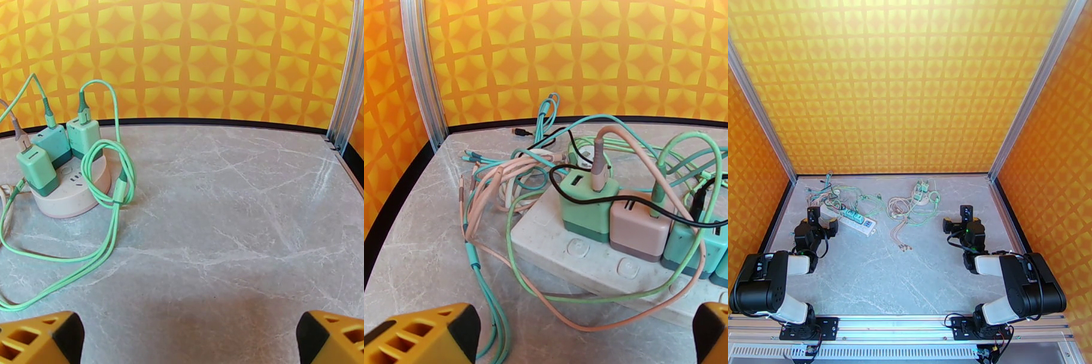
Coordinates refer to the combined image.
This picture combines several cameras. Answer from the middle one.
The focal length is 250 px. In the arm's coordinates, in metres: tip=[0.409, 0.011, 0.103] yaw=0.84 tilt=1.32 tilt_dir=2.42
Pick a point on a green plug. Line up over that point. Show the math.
Green plug: pixel (584, 206)
Where the gripper would land: (588, 356)
Gap right in the image ≈ -0.001 m
Gap up in the image ≈ 0.086 m
Image right, in the arm's axes = (cos(yaw), sin(yaw)) = (cos(0.84), sin(0.84)) = (0.667, 0.745)
Image up, in the arm's axes = (-sin(yaw), cos(yaw)) = (-0.745, 0.667)
Move = gap right × image right + gap up × image up = -0.001 × (0.667, 0.745) + 0.086 × (-0.745, 0.667) = (-0.065, 0.057) m
Goal = tip + move = (0.409, 0.011) + (-0.065, 0.057) = (0.344, 0.068) m
Distance to move = √((-0.065)² + 0.057²) = 0.086 m
Lined up to begin with (within 0.02 m)? 0.086 ≥ 0.02, so no
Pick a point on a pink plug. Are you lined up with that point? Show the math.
Pink plug: pixel (638, 227)
Where the gripper would land: (588, 356)
Gap right in the image ≈ 0.032 m
Gap up in the image ≈ 0.066 m
Image right, in the arm's axes = (cos(yaw), sin(yaw)) = (cos(0.84), sin(0.84)) = (0.667, 0.745)
Image up, in the arm's axes = (-sin(yaw), cos(yaw)) = (-0.745, 0.667)
Move = gap right × image right + gap up × image up = 0.032 × (0.667, 0.745) + 0.066 × (-0.745, 0.667) = (-0.028, 0.068) m
Goal = tip + move = (0.409, 0.011) + (-0.028, 0.068) = (0.381, 0.079) m
Distance to move = √((-0.028)² + 0.068²) = 0.074 m
Lined up (within 0.02 m)? 0.074 ≥ 0.02, so no
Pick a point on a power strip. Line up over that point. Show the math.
Power strip: pixel (592, 257)
Where the gripper would land: (588, 356)
Gap right in the image ≈ 0.004 m
Gap up in the image ≈ 0.071 m
Image right, in the arm's axes = (cos(yaw), sin(yaw)) = (cos(0.84), sin(0.84)) = (0.667, 0.745)
Image up, in the arm's axes = (-sin(yaw), cos(yaw)) = (-0.745, 0.667)
Move = gap right × image right + gap up × image up = 0.004 × (0.667, 0.745) + 0.071 × (-0.745, 0.667) = (-0.050, 0.050) m
Goal = tip + move = (0.409, 0.011) + (-0.050, 0.050) = (0.359, 0.061) m
Distance to move = √((-0.050)² + 0.050²) = 0.071 m
Lined up to begin with (within 0.02 m)? 0.071 ≥ 0.02, so no
